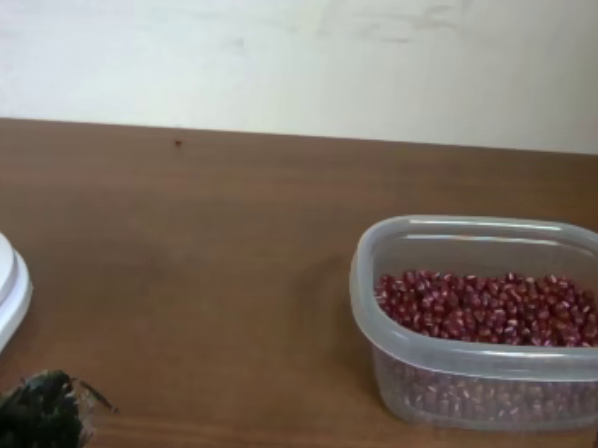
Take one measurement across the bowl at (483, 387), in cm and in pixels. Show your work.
Physical size ≈ 12.2 cm
Edges: (509, 430), (516, 221)
Size in pixels = sqrt((516 - 509)^2 + (430 - 221)^2) = 209 px
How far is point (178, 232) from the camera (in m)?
0.439
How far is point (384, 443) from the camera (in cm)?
28.5
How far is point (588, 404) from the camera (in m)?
0.275
